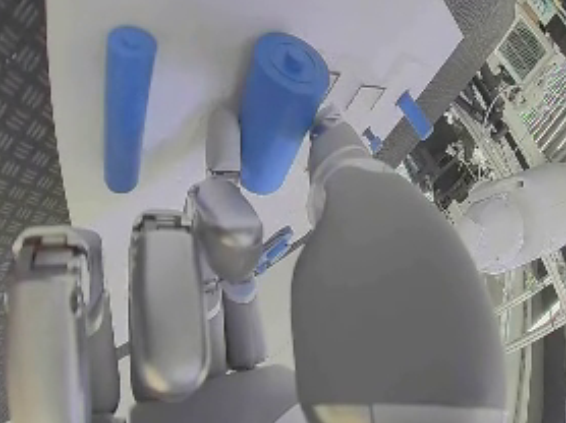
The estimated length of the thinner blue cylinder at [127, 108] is 5 cm.
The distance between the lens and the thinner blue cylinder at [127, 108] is 8 cm.
